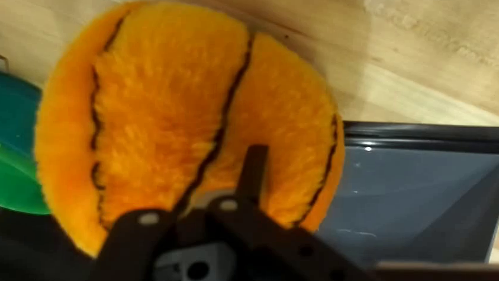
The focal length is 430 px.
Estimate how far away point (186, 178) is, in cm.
14.8
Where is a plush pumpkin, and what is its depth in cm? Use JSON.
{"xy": [173, 102], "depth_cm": 15.1}
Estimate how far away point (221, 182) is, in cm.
15.0
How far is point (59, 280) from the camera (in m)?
2.06
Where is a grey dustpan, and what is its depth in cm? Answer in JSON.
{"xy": [406, 196], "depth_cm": 29.1}
